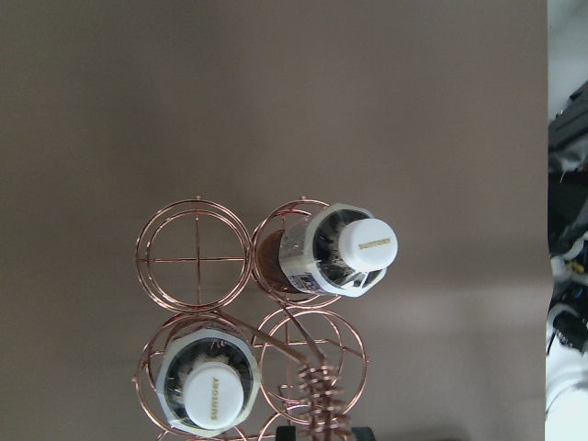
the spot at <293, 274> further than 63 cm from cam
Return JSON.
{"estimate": false}
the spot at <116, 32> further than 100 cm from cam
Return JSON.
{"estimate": false}
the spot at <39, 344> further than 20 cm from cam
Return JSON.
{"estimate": true}
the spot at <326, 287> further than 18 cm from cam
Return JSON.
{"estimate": true}
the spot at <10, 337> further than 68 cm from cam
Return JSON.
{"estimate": false}
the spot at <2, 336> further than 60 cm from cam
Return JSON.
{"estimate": false}
